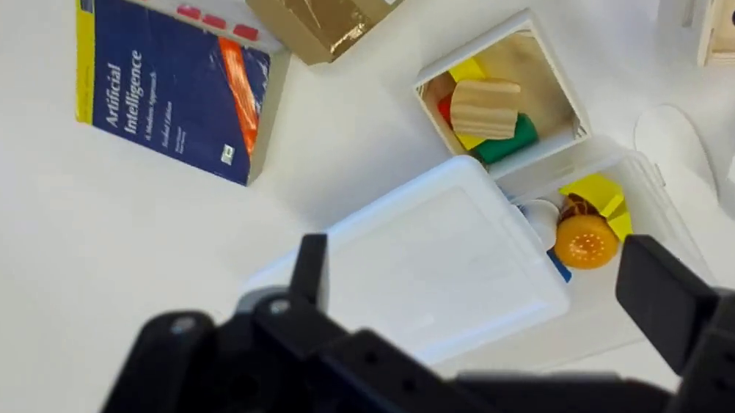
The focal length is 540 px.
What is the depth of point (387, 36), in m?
0.588
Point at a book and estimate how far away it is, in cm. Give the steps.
Pixel: (168, 82)
Edges: (78, 40), (274, 115)
Span in the image = sqrt((274 - 78)^2 + (115 - 40)^2) = 210 px
True span: about 24.6 cm
Depth = focal length * true span / span in the image = 540 * 24.6 / 210 = 63.3 cm
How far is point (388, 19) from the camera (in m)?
0.579
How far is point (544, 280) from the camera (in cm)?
52.8
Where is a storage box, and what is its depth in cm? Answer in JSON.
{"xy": [606, 312], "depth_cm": 66.7}
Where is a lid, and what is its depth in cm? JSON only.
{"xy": [432, 257], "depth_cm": 55.4}
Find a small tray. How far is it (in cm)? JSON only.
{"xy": [543, 82], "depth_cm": 56.2}
